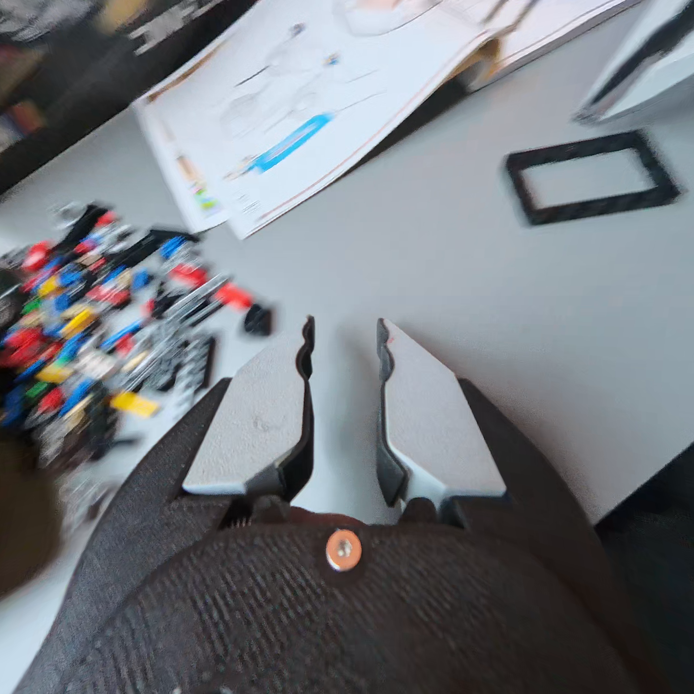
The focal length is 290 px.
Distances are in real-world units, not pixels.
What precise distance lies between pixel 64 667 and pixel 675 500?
0.708 ft

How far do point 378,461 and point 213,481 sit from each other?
4.1cm

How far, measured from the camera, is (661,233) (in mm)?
172

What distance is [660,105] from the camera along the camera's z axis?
201 mm

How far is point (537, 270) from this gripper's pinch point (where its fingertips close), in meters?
0.12

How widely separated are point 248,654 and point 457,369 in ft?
0.48

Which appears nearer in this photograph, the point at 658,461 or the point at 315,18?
the point at 658,461

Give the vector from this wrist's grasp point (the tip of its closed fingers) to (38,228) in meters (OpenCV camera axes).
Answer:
(-0.246, -0.080, 0.080)

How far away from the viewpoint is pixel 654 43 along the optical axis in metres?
0.17

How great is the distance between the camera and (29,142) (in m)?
0.24

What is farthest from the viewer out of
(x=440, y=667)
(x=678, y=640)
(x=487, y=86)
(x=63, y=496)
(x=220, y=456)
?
(x=487, y=86)

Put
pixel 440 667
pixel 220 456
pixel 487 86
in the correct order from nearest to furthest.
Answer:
pixel 440 667 → pixel 220 456 → pixel 487 86

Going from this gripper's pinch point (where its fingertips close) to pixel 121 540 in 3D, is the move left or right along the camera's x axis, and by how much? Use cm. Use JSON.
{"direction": "left", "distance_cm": 4.2}

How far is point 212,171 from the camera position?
0.755 ft

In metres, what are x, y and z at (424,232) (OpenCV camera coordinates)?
(0.051, -0.075, 0.191)

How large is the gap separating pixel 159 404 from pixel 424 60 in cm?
29.1

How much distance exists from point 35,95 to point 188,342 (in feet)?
0.82

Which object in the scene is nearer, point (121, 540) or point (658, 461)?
point (121, 540)

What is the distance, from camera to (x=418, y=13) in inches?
8.42

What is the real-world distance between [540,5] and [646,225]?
22.2cm

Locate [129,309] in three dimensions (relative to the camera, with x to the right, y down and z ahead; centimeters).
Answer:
(-14.8, -2.5, 19.8)

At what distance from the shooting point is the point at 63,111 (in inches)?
9.67

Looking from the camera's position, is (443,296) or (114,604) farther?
(443,296)

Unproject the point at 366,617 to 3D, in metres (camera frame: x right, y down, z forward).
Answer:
(0.003, 0.040, 0.043)

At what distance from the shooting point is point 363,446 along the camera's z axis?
15.4cm

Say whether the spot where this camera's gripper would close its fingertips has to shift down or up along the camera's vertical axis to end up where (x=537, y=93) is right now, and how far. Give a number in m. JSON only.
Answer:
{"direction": "up", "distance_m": 0.175}

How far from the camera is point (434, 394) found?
8.7cm
